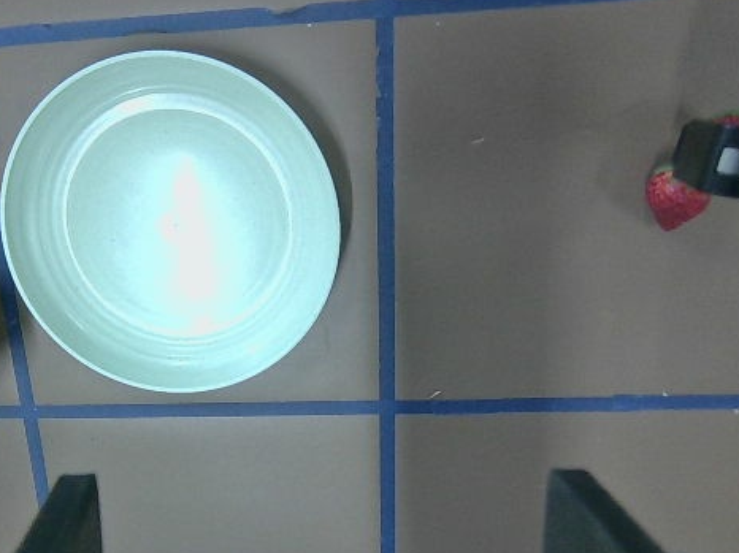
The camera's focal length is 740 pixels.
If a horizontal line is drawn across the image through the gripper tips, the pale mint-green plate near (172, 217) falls above it.
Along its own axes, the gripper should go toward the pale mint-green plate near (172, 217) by 7.5 cm to the left and 3.2 cm up.
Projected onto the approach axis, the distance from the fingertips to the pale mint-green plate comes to 29.1 cm.
